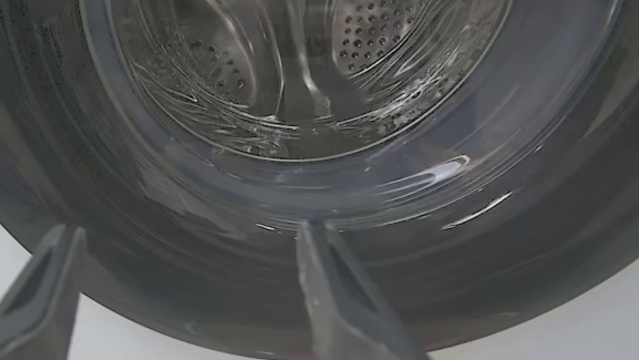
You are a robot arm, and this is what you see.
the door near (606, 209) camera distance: 38 centimetres.
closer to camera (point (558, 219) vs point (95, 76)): Point (95, 76).
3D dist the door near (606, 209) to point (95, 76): 33 centimetres.
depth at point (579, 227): 38 centimetres.
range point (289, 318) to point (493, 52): 23 centimetres.
